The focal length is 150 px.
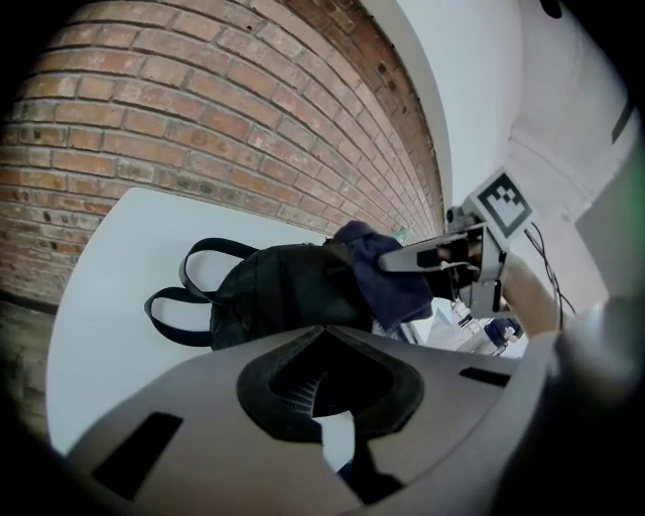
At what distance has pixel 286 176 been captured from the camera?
17.12 inches

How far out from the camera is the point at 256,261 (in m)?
0.253

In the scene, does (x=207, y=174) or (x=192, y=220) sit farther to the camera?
(x=207, y=174)

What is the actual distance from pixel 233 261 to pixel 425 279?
33.0 cm

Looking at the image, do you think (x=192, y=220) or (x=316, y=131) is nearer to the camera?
(x=192, y=220)

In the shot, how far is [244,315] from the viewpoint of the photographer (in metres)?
0.165

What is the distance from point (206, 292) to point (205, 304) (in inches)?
0.75

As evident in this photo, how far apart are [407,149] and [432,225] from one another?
4.172 feet

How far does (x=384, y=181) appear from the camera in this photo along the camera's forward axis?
65.8cm

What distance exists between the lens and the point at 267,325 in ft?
0.566

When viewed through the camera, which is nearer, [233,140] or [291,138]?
[233,140]

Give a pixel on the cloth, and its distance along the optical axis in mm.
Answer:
(388, 277), 186 mm

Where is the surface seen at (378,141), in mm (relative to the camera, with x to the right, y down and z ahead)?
(217, -428, 484)

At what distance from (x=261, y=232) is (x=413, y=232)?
1.381m

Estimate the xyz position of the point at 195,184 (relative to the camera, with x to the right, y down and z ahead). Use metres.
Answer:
(-0.331, -0.180, 0.311)

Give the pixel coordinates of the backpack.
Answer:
[273,293]

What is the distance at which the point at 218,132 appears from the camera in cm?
26.1

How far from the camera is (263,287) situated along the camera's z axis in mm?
225

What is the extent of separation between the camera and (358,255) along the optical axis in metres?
0.197
